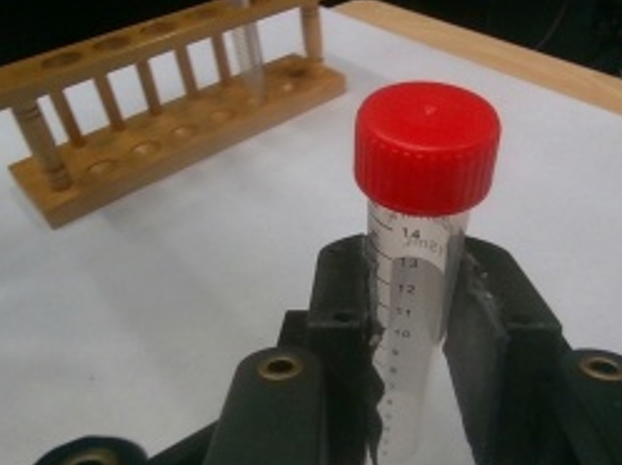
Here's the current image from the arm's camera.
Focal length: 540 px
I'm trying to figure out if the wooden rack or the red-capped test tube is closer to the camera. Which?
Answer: the red-capped test tube
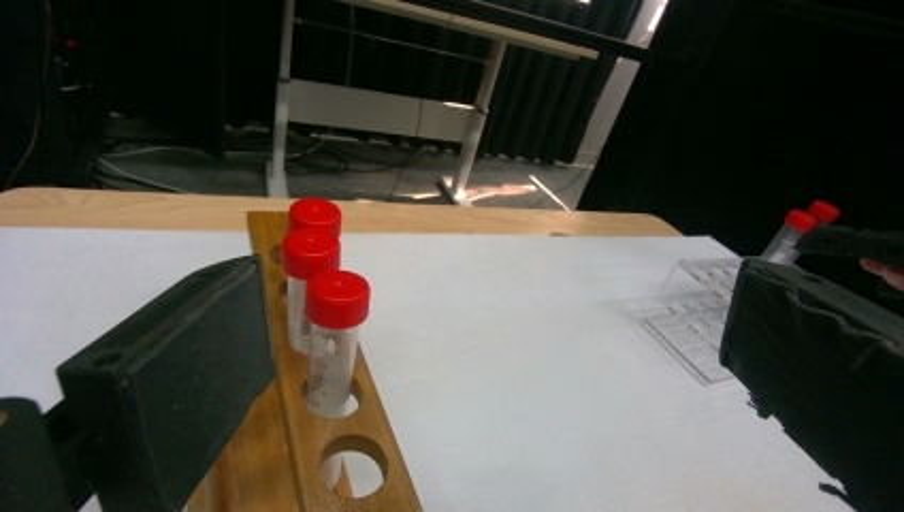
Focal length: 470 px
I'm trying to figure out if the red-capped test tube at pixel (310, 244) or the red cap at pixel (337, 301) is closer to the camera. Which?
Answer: the red cap
